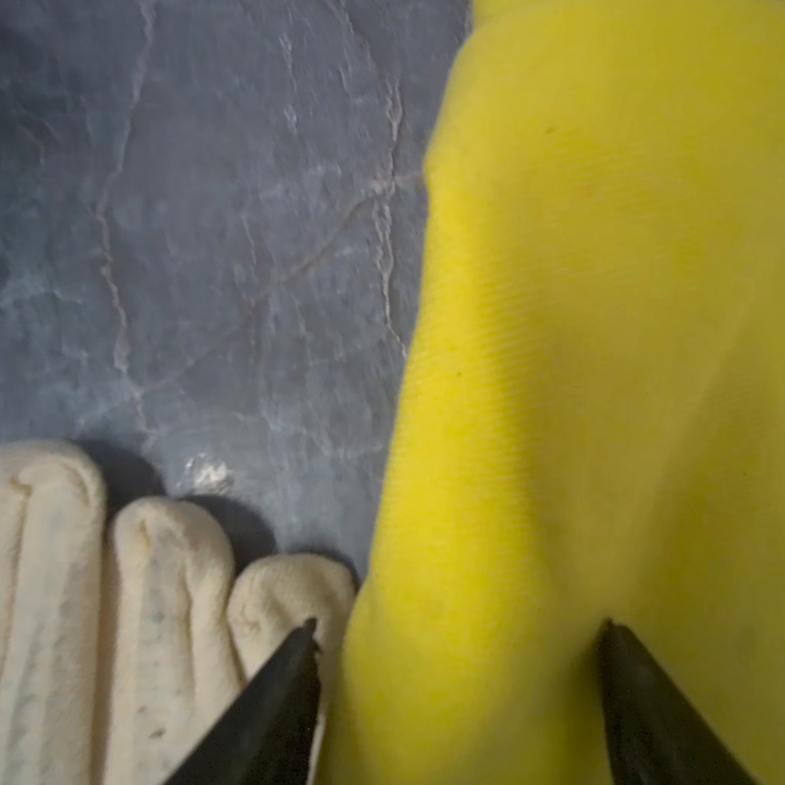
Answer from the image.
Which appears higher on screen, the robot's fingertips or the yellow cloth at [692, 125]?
the yellow cloth at [692, 125]
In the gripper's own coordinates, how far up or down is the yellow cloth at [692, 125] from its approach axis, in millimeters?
87 mm up
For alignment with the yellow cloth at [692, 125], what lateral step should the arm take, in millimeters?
43 mm right
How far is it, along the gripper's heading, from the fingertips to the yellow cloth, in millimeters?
37 mm
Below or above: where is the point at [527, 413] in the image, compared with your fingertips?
above
